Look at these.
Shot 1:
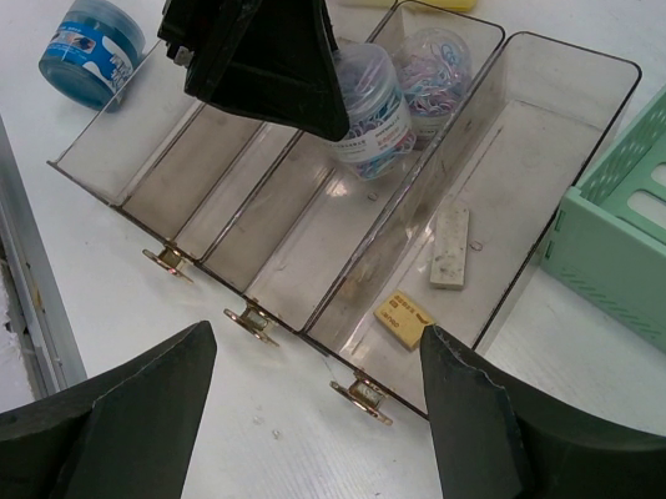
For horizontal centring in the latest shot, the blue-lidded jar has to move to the right.
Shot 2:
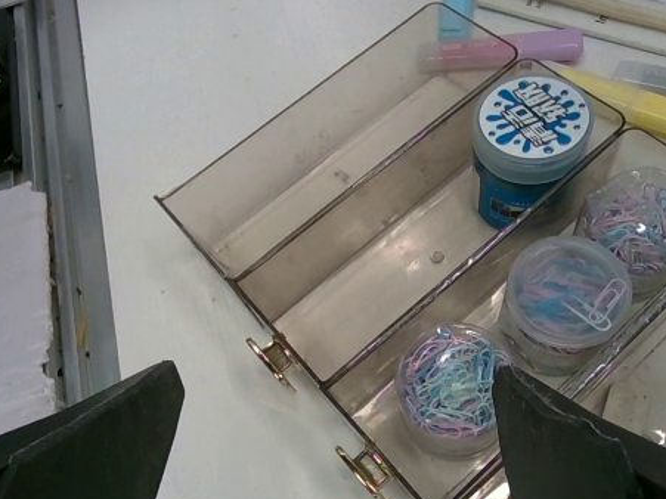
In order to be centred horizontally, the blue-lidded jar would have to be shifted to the left.
